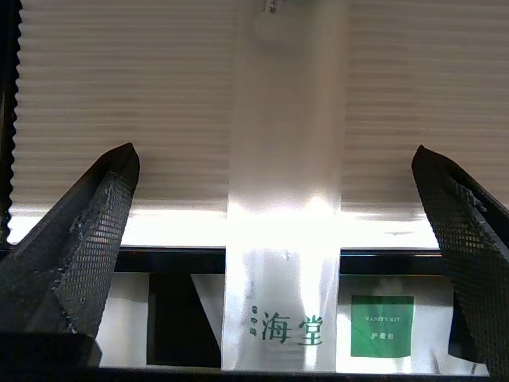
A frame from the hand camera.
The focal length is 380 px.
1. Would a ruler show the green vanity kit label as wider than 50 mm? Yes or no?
no
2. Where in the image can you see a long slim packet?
(x=284, y=197)
